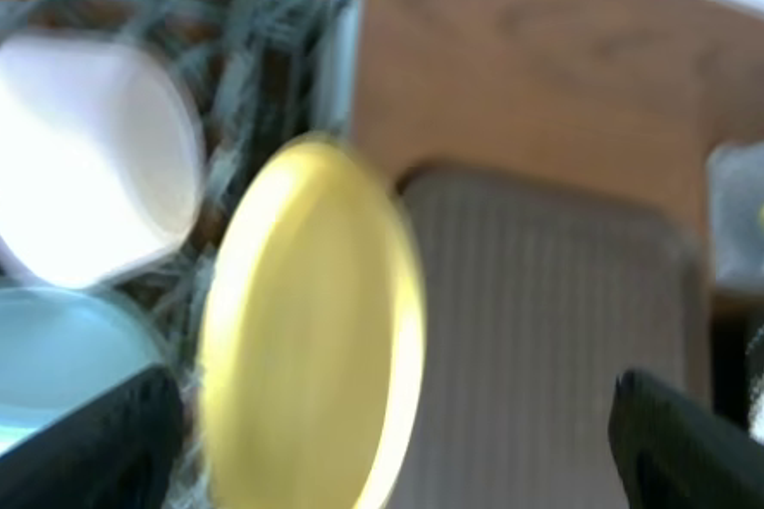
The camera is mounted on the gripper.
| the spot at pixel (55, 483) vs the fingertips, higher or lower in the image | lower |
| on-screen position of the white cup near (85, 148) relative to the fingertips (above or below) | above |
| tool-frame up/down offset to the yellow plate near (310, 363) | down 0.12 m |
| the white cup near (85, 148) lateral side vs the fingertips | left |
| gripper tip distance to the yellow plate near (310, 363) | 0.18 m |
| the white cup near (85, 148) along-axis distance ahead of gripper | 0.13 m |
